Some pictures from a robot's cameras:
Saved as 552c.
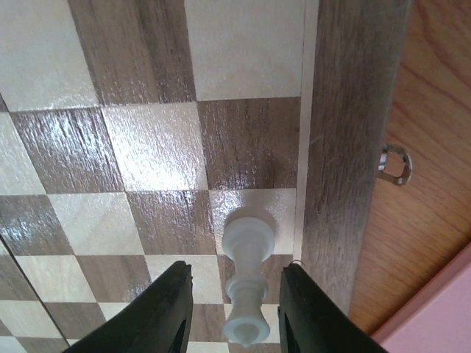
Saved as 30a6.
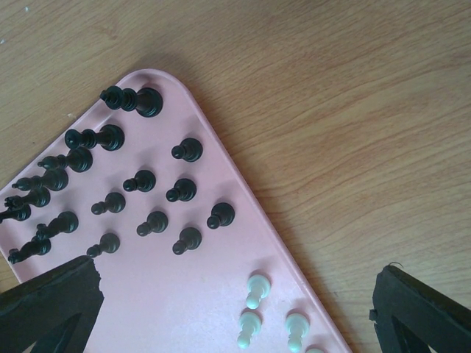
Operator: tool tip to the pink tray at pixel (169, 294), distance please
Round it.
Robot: 6 inches
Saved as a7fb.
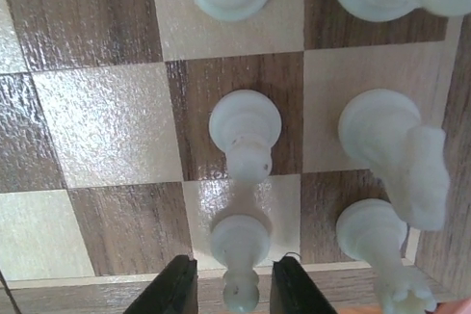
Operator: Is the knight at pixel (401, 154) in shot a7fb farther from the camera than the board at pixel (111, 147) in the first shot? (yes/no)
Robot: no
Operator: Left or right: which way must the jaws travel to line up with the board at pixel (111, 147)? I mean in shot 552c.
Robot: left
